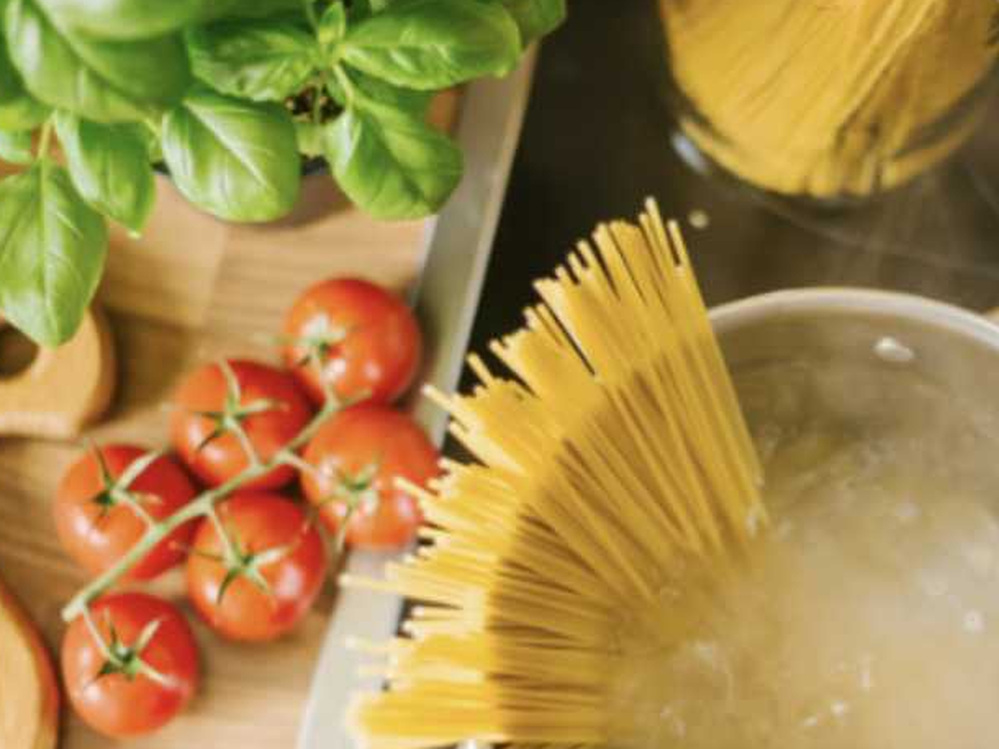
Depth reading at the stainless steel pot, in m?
0.616 meters
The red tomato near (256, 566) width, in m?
0.050 meters
